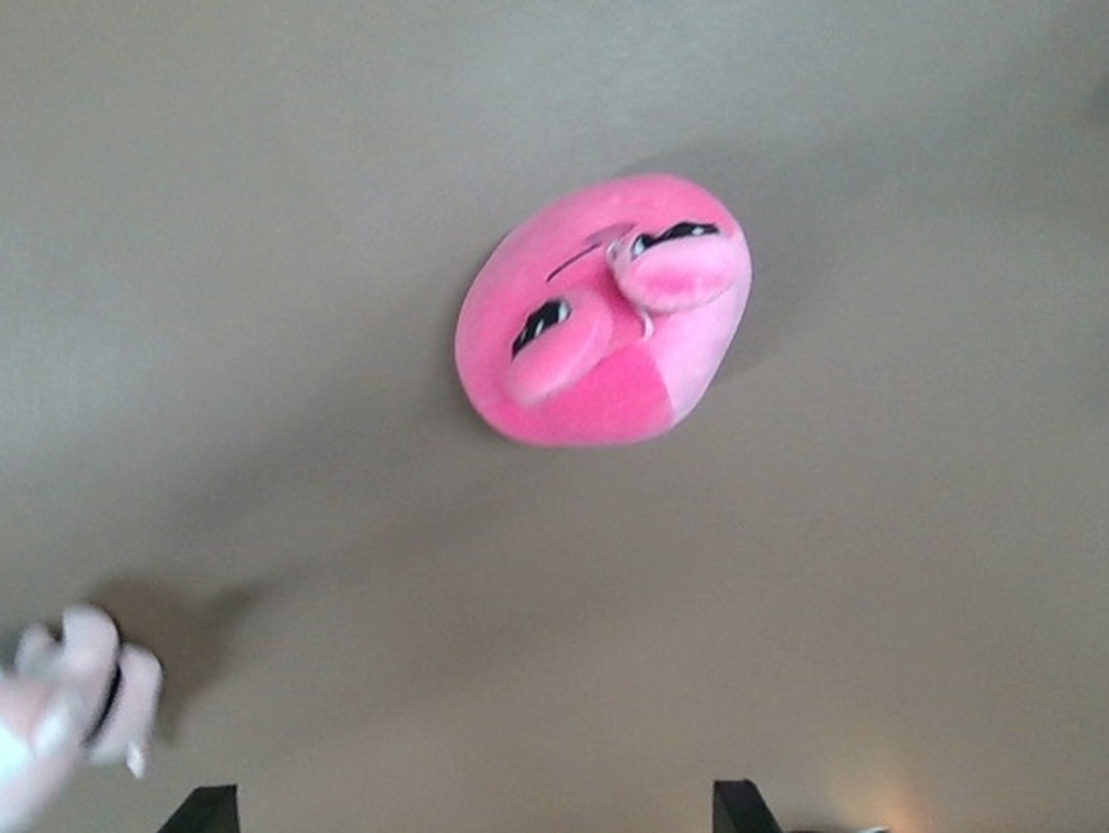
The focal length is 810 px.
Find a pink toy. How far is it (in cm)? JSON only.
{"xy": [599, 312], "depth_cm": 38.1}
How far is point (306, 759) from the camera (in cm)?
72.0
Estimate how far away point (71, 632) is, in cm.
63.3
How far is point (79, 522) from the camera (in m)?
0.629
